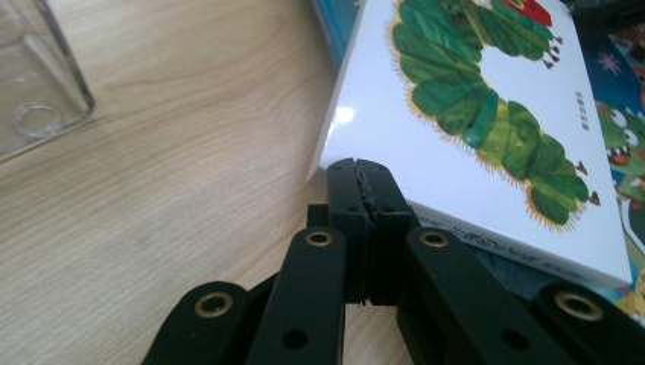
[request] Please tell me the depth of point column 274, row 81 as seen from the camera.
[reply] 16.9 cm.
